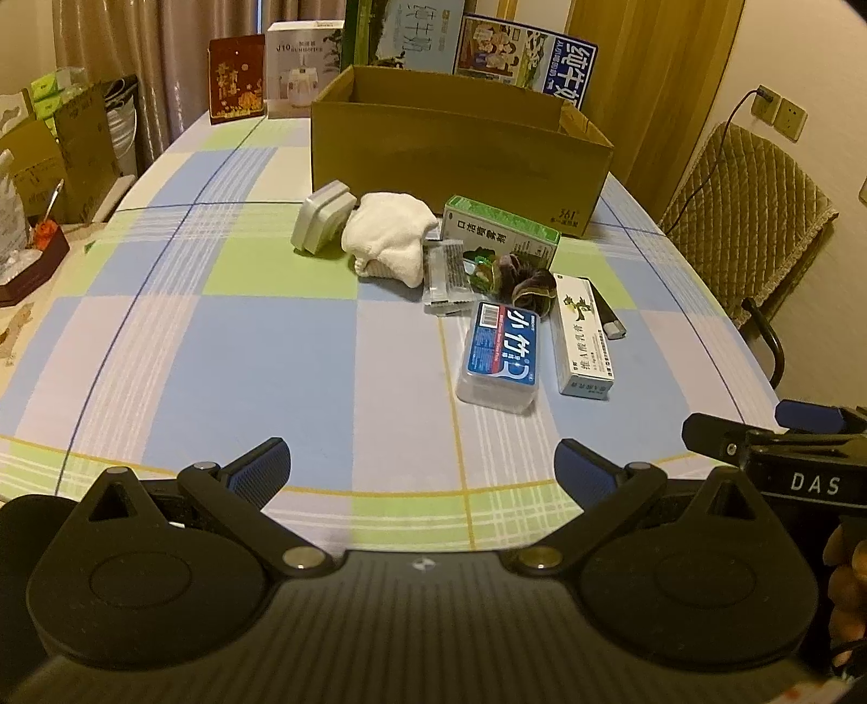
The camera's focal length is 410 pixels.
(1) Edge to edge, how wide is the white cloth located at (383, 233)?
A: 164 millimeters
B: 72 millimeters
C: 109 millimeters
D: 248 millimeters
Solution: B
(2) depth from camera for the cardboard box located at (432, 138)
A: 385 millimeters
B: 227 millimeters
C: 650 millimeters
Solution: A
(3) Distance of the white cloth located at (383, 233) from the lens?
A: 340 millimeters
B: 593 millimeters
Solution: A
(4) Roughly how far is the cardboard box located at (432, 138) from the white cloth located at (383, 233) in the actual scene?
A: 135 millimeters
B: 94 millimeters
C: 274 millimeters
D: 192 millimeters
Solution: A
